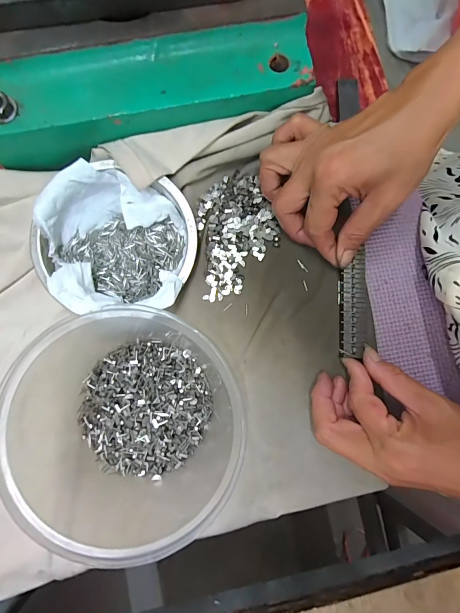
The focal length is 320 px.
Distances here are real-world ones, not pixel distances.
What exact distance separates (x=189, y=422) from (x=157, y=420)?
2.5 cm

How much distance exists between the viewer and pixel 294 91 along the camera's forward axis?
24.2 centimetres

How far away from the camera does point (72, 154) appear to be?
0.854 ft

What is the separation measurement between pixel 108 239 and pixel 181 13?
0.555ft

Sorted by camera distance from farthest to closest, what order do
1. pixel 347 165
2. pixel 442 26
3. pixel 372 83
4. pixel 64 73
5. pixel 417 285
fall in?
pixel 442 26 > pixel 372 83 > pixel 417 285 > pixel 64 73 > pixel 347 165

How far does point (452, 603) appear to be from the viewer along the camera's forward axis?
21.6 centimetres

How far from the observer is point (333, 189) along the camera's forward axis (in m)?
0.21

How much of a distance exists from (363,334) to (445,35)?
1.43 metres

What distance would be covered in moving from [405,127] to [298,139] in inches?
2.95

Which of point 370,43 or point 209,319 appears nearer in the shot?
point 209,319

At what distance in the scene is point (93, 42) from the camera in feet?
0.73

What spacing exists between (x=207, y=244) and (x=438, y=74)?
18.2 centimetres

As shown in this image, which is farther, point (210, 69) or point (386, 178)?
point (210, 69)

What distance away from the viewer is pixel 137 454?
0.23 meters

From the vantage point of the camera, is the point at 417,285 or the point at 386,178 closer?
the point at 386,178

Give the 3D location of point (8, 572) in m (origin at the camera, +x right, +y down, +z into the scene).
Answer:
(-0.159, 0.191, 0.229)

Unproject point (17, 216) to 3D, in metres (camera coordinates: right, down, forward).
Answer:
(-0.170, -0.072, 0.256)

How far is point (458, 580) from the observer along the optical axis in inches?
8.60

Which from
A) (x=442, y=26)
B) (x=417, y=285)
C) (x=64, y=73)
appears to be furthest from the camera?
(x=442, y=26)

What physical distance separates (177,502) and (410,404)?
0.18 metres

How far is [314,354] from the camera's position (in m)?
0.26

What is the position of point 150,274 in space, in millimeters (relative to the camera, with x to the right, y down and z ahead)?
(-66, -27, 263)

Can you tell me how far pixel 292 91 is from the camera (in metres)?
0.24
